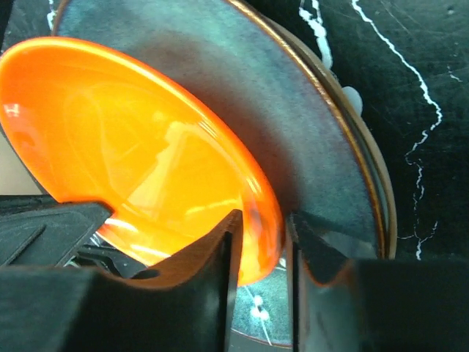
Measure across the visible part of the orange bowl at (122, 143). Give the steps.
Actual size ≈ 13.9 cm
Edge pixels: (7, 51), (272, 268)
Size in the image = √((272 - 7)² + (268 - 51)²) = 343 px
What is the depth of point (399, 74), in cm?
11.6
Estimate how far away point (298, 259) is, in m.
0.089
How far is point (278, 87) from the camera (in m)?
0.107
